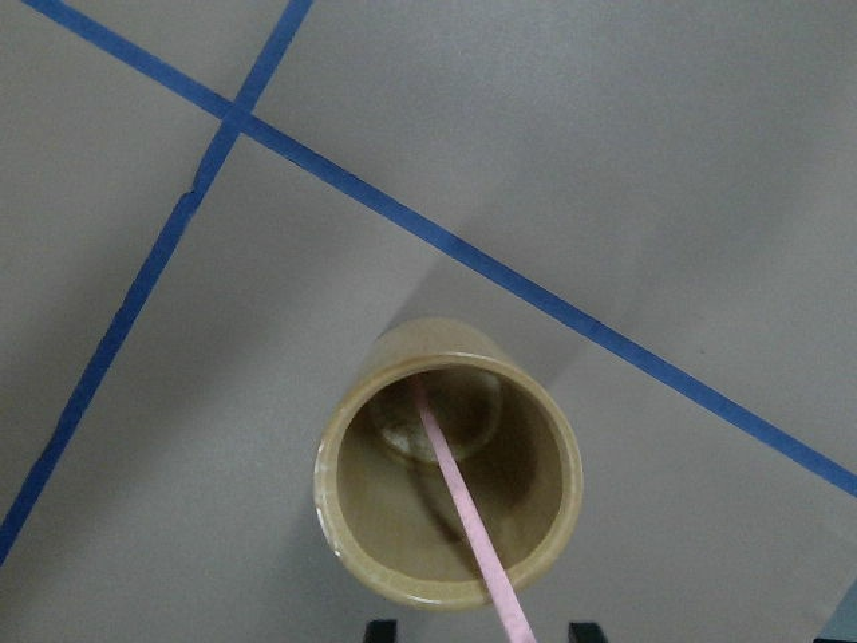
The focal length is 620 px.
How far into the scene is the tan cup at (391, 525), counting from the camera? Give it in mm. 226 mm
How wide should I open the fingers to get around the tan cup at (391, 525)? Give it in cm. 8.3 cm
